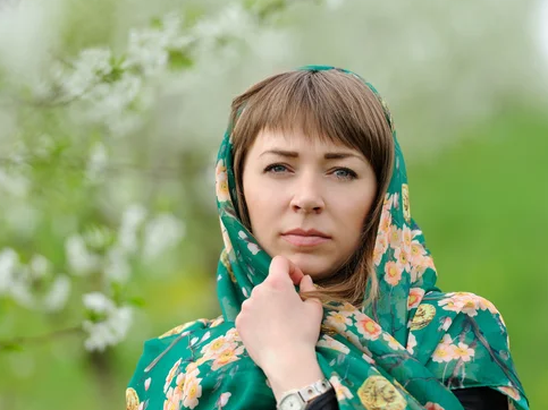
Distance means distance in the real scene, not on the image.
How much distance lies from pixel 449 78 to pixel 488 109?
0.42m

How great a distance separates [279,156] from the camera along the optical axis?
156 cm

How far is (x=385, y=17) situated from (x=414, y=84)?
1.84 ft

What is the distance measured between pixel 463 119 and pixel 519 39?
2.62ft

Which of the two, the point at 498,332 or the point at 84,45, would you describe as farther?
the point at 84,45

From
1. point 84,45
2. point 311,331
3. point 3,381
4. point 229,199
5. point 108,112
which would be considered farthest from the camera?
point 3,381

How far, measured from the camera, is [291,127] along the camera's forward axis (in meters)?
1.57

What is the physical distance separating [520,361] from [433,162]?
1.65 meters

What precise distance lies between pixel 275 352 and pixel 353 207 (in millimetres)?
319

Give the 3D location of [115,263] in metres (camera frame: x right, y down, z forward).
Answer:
(-0.59, 0.22, 3.16)

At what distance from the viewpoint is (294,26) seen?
5902mm

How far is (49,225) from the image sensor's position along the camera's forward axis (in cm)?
515

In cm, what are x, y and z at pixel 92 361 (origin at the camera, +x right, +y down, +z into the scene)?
(-136, 118, 639)

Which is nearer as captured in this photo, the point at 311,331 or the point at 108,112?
the point at 311,331

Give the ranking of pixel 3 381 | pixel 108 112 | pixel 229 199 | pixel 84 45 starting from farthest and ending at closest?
pixel 3 381, pixel 84 45, pixel 108 112, pixel 229 199

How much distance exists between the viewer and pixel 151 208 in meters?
6.01

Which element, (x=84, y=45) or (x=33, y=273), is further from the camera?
(x=84, y=45)

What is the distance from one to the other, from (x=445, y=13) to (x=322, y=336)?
5623mm

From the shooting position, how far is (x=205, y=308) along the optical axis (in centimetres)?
666

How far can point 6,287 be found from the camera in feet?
9.21

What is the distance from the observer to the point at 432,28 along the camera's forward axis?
6.69 metres

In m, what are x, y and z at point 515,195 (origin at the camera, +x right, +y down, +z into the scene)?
(1.82, -0.07, 6.42)

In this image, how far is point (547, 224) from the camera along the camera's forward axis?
261 inches
